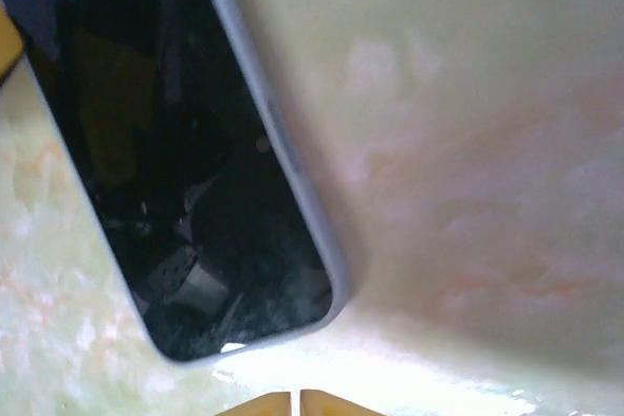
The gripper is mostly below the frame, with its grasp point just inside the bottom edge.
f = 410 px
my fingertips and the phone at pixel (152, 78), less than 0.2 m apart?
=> Yep
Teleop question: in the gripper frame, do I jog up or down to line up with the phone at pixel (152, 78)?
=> Up
